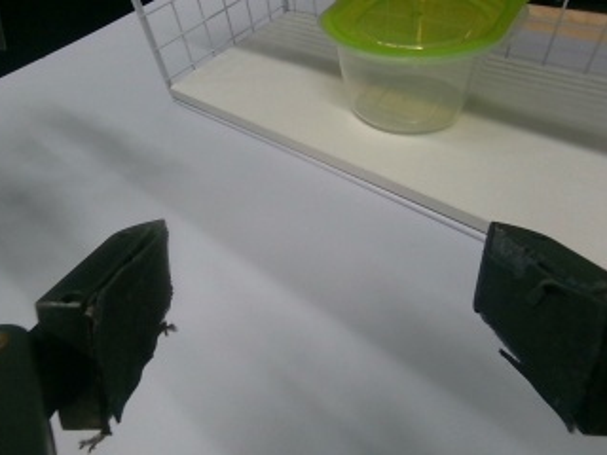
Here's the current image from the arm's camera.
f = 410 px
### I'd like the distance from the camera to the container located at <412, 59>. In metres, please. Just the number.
0.207

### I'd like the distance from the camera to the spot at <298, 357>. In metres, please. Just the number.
0.190

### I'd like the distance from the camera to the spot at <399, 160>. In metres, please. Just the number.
0.249

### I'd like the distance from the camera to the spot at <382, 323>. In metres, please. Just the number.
0.197

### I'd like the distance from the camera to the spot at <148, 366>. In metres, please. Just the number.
0.193

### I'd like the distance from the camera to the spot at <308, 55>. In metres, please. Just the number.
0.341

